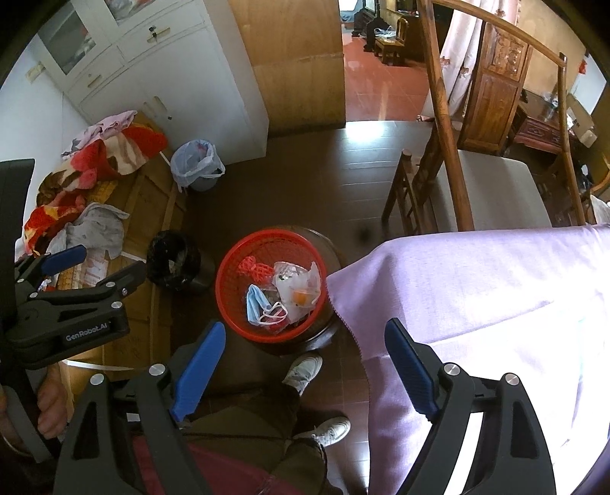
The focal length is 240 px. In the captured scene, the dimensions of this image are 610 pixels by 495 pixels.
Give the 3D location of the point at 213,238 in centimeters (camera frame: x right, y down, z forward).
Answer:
(-46.6, -10.6, 111.7)

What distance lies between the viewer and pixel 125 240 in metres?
0.717

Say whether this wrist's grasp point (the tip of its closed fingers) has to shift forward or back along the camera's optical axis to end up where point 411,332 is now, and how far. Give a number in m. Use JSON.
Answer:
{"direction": "forward", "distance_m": 0.047}

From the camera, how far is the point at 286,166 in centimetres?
123.0

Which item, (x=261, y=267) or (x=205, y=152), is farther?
(x=205, y=152)

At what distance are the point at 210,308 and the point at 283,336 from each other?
739 mm

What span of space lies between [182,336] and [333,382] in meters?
0.718

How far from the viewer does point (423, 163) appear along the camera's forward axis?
0.495 metres

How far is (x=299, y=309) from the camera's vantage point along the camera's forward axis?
423 millimetres

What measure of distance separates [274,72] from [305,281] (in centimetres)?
126.0

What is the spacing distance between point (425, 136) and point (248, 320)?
154.3 centimetres

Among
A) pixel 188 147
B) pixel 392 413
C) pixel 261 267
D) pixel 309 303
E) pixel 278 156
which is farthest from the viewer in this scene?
pixel 278 156

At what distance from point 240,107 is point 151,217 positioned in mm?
653

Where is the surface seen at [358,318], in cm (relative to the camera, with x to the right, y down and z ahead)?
(5.3, 5.9, 22.7)

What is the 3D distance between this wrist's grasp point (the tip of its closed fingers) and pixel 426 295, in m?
0.122

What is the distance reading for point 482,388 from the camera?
0.060m

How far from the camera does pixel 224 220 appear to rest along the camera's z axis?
3.757 feet

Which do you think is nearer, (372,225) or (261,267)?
(261,267)

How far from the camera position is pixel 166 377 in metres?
0.067

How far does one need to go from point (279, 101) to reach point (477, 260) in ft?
4.831

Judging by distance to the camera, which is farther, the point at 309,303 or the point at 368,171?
the point at 368,171

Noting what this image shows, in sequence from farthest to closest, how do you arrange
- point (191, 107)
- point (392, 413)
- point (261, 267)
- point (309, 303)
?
point (191, 107)
point (261, 267)
point (309, 303)
point (392, 413)

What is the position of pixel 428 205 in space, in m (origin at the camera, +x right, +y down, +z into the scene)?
(0.341, -0.151, 0.578)

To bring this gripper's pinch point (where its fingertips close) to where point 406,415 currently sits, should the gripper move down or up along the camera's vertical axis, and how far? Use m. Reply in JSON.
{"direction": "down", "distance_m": 0.100}

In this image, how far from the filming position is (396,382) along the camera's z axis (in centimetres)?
17.2

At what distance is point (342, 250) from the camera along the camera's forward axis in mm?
1019

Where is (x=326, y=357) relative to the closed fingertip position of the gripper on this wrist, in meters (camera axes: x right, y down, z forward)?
(0.080, 0.353, 0.749)
